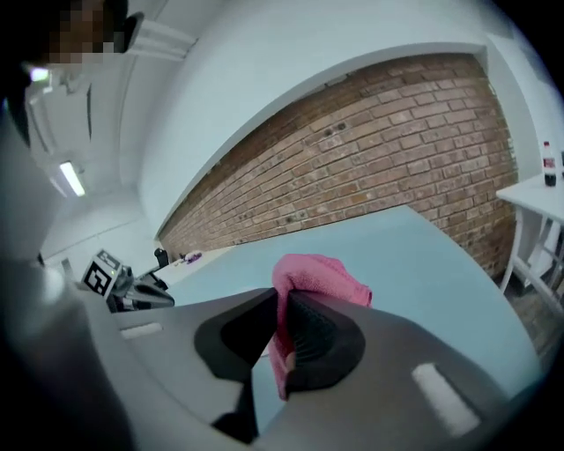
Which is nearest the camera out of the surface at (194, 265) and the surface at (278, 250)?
The surface at (278, 250).
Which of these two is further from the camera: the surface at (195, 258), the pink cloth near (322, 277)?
The surface at (195, 258).
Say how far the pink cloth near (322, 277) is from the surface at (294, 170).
674 mm.
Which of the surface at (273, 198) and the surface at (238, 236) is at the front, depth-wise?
The surface at (273, 198).
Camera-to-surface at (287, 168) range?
695 mm.
